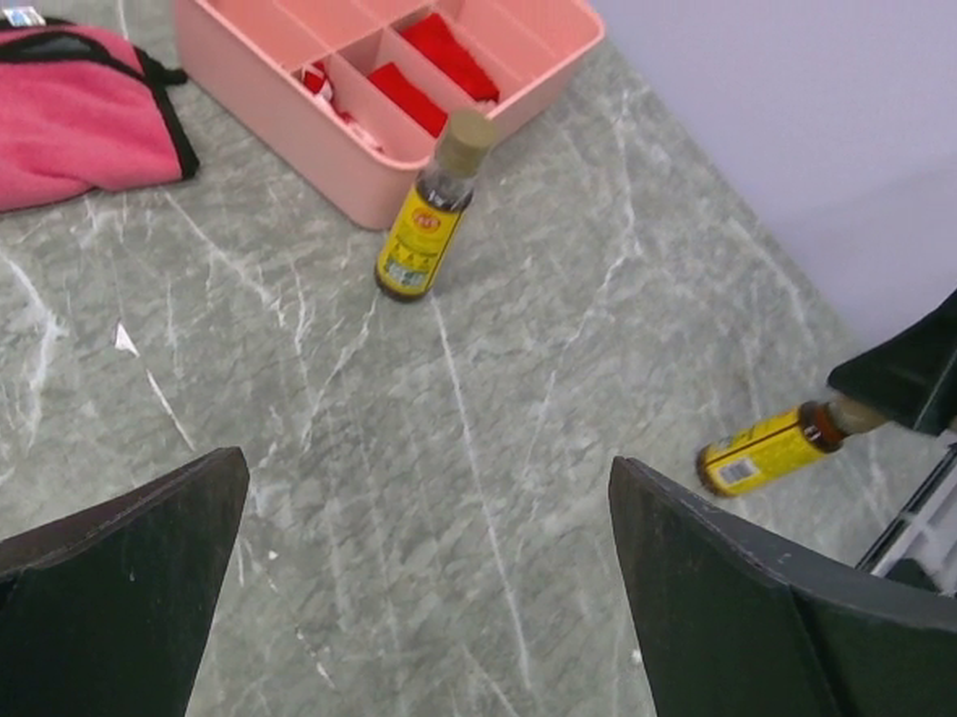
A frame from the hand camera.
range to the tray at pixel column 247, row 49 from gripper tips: 382 mm
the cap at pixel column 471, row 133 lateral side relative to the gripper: right
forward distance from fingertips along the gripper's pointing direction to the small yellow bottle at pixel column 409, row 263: 258 mm
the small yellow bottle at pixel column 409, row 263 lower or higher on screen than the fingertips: higher
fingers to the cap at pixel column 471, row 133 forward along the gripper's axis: 249 mm
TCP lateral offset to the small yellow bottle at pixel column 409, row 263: left by 26 mm
